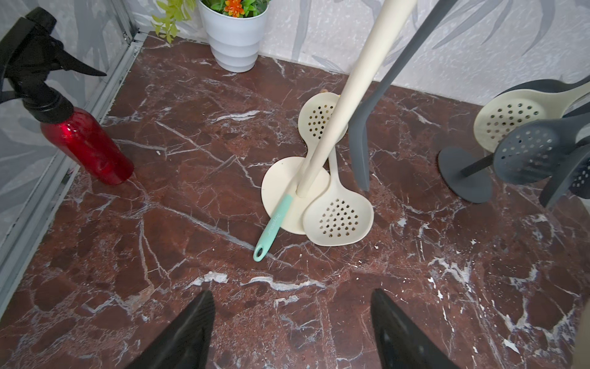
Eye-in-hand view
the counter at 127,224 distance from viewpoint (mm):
294
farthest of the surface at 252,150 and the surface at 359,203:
surface at 252,150
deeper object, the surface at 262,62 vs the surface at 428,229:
surface at 262,62
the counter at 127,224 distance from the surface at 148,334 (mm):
139
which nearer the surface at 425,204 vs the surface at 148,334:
surface at 148,334
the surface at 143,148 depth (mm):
345
